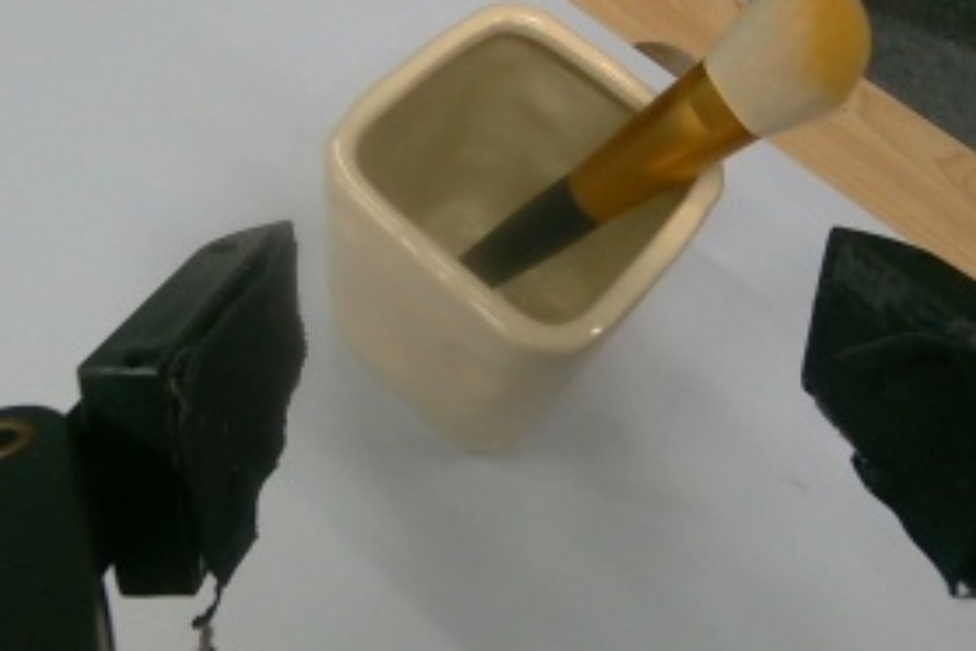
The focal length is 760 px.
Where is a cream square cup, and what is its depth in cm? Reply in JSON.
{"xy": [508, 99], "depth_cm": 23.2}
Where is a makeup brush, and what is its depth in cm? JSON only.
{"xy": [774, 75], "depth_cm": 16.2}
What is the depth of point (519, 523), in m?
0.250
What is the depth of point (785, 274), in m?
0.313
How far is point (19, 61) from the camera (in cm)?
29.9
